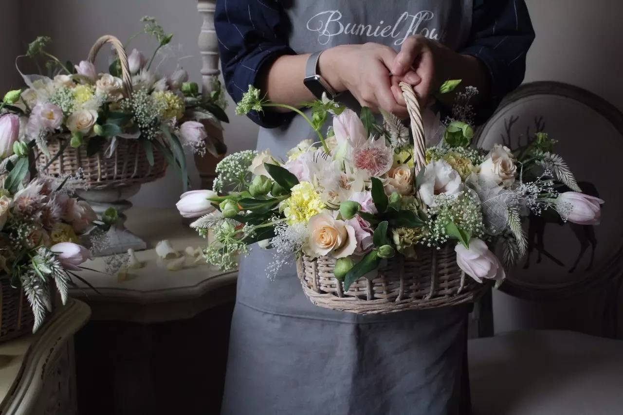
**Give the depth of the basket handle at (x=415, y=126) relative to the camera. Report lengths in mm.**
Approximately 1201 millimeters

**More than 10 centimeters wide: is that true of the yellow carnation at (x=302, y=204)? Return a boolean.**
False

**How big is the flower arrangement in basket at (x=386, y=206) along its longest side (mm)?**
Approximately 533 millimeters

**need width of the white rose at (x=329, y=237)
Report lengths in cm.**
Approximately 6.0 centimeters

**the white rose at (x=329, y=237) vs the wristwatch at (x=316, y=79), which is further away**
The wristwatch

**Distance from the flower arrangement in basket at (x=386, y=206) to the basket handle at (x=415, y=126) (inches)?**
Approximately 4.1 inches

